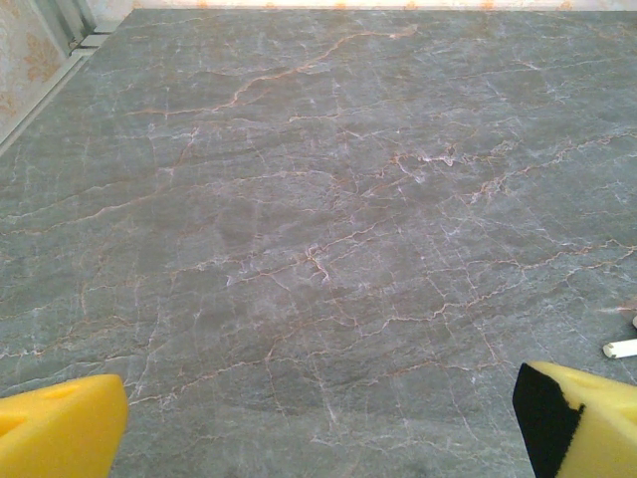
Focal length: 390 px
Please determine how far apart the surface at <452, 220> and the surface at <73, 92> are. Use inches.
12.1 in
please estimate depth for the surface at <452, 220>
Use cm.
21.2 cm
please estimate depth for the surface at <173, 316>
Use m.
0.185 m
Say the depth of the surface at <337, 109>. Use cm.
28.0 cm
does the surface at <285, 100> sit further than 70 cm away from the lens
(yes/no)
no
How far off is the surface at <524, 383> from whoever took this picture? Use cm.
8.9 cm
